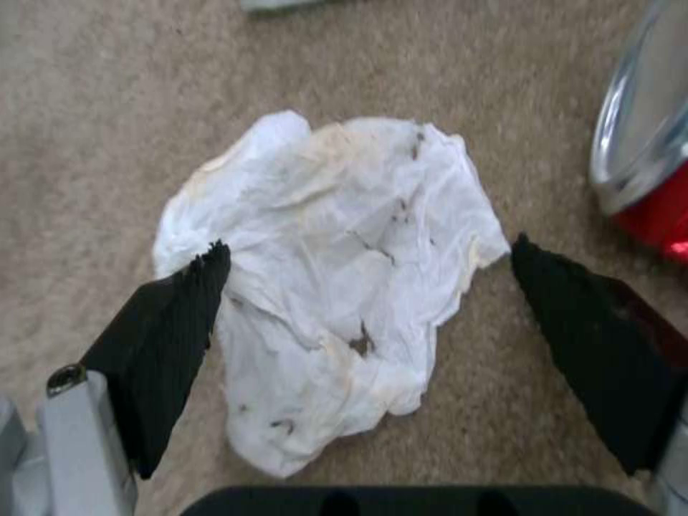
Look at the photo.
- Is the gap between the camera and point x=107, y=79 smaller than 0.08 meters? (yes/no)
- No.
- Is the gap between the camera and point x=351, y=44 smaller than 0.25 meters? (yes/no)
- Yes.
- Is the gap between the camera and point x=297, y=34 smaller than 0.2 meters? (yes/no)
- Yes.
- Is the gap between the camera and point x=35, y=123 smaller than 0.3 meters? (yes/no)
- Yes.
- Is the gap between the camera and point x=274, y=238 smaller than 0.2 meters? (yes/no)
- Yes.
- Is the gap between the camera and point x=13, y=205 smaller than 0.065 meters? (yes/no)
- No.
